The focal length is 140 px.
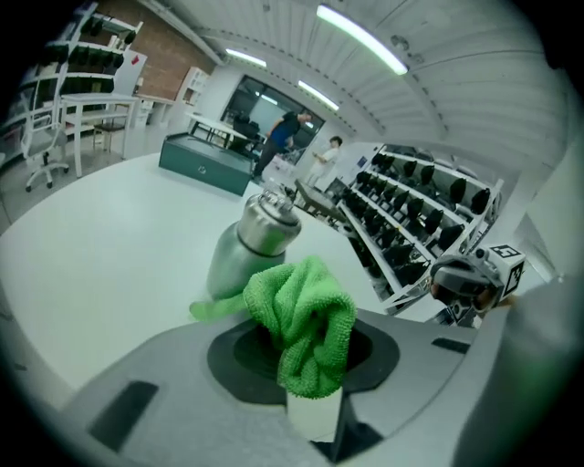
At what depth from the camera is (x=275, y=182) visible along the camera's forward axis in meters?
3.358

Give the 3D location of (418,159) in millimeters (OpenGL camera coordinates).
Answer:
(1570, 971, -1324)

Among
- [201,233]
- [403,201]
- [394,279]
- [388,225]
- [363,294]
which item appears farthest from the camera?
[388,225]

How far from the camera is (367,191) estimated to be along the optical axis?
2136 millimetres

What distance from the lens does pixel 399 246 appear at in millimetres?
1217

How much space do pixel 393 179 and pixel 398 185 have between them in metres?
0.393

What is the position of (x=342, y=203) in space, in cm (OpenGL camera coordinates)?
(85.6, 56.6, -252.6)

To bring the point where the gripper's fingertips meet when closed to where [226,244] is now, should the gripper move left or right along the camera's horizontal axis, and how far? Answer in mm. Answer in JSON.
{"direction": "left", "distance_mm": 71}

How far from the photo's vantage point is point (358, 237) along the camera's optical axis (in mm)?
2230

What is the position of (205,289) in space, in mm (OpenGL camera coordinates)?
(-117, -72, -150)

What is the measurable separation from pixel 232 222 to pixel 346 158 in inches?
225.48

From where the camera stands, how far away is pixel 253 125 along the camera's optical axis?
4.053 metres

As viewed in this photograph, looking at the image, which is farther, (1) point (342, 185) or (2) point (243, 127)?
(1) point (342, 185)

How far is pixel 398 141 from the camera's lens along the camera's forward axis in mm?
2479

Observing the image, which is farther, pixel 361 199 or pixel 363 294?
pixel 361 199

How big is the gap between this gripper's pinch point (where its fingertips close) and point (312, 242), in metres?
0.313

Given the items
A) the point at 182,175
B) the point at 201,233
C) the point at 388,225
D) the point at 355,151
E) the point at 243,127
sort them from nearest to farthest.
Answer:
the point at 201,233, the point at 182,175, the point at 388,225, the point at 243,127, the point at 355,151

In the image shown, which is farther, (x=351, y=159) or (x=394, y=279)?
(x=351, y=159)

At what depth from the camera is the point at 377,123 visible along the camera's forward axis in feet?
8.950

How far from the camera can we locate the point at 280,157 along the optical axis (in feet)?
16.101

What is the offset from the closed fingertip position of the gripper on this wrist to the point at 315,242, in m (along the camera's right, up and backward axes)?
(0.048, 0.026, -0.321)

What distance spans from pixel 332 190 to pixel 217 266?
5.706 meters

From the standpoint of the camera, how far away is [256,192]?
17.32 inches

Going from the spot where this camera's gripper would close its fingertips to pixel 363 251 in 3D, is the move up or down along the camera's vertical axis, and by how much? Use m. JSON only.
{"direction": "down", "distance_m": 0.219}

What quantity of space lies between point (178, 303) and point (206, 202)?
0.215m

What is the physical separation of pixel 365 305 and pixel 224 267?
0.363 m

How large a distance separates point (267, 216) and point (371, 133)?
492.2 centimetres
